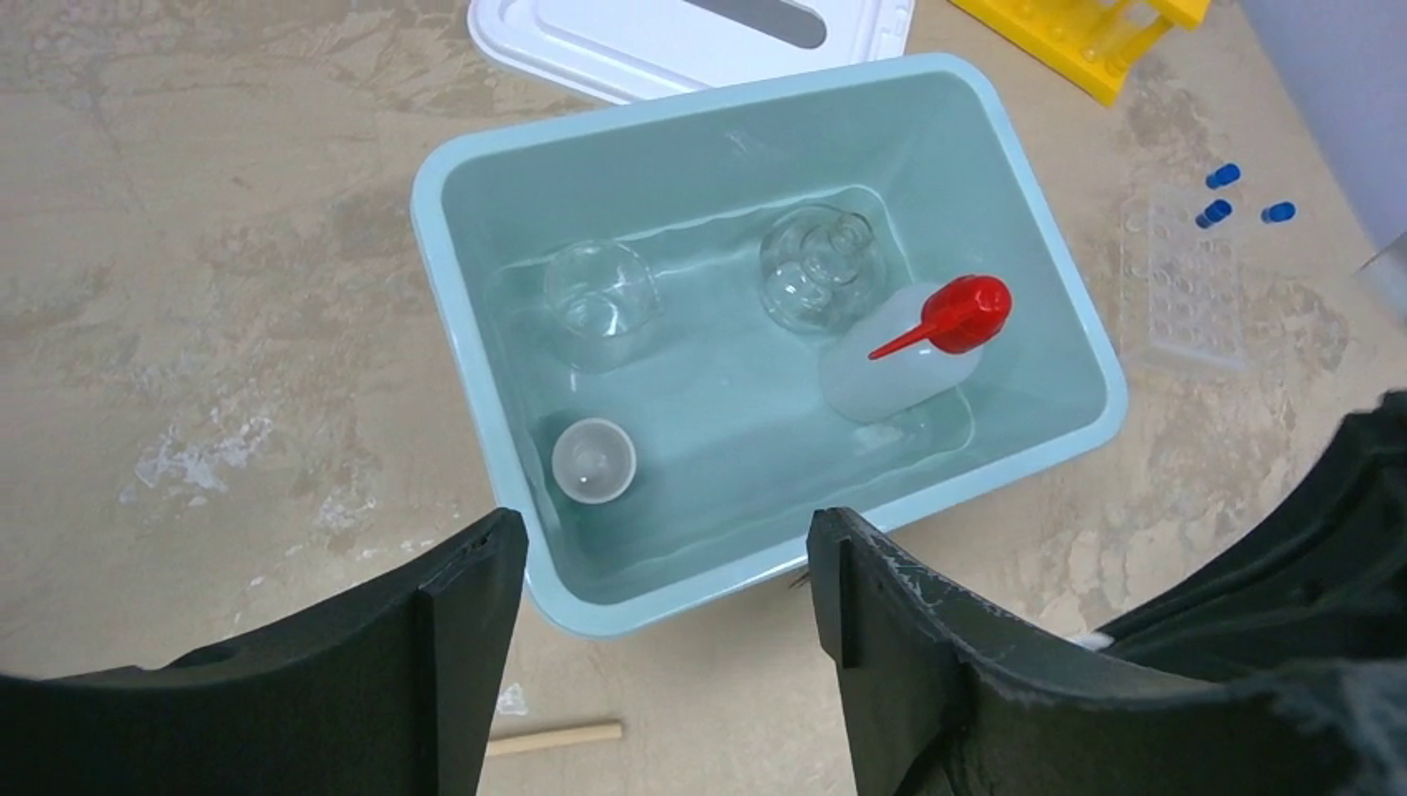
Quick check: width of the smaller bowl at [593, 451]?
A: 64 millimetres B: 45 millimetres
B
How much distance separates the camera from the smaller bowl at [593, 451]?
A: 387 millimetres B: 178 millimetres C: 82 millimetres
A
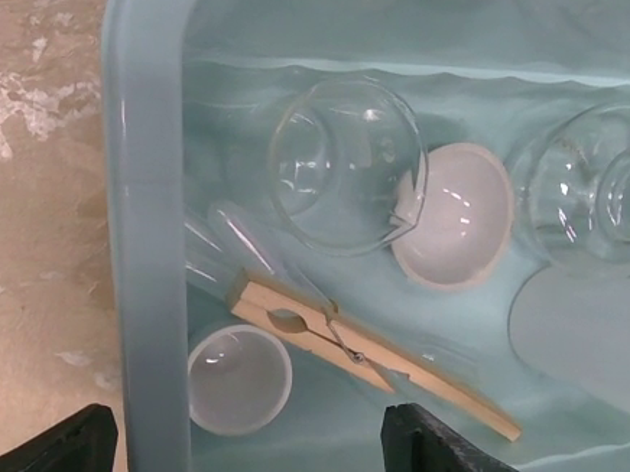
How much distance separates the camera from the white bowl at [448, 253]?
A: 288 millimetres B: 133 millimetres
A
